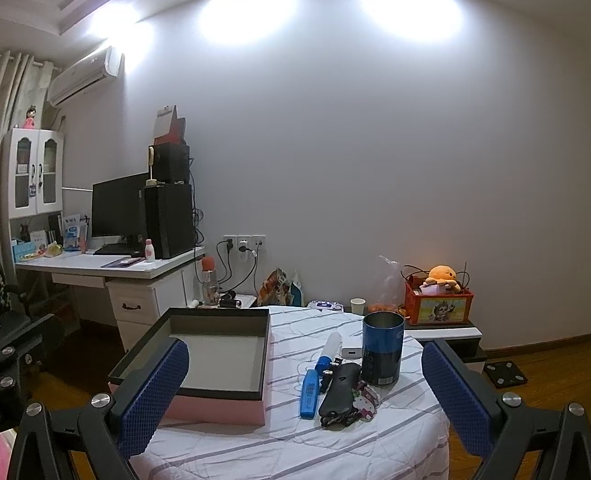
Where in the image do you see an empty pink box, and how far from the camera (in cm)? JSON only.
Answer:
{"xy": [200, 359], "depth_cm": 46.2}

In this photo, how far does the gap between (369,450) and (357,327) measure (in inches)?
13.72

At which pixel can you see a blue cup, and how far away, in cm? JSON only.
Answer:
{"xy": [382, 348], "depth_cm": 37.9}

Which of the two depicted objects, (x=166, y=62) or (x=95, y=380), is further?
(x=166, y=62)

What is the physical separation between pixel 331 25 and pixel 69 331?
9.728 feet

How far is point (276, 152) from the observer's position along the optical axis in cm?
141.1

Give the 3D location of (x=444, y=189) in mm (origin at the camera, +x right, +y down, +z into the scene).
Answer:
(777, -276, 1303)

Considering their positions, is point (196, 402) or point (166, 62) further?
point (166, 62)

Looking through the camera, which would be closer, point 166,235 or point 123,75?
point 166,235

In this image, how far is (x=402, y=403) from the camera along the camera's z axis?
332 mm

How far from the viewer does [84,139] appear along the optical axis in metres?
1.622

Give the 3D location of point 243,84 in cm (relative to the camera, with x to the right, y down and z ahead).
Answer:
(-29.8, -88.3, 138.7)

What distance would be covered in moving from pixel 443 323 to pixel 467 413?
1.351 metres

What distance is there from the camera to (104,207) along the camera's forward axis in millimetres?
1459

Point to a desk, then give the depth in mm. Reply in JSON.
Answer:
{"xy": [128, 272], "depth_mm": 1053}

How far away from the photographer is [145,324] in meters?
1.088

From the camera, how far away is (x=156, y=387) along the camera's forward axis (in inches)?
3.05

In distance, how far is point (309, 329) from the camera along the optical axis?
1.936 feet

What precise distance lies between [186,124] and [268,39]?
2.306 ft

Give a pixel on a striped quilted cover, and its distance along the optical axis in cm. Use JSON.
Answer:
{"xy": [290, 458], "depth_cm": 24.7}

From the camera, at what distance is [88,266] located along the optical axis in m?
1.139
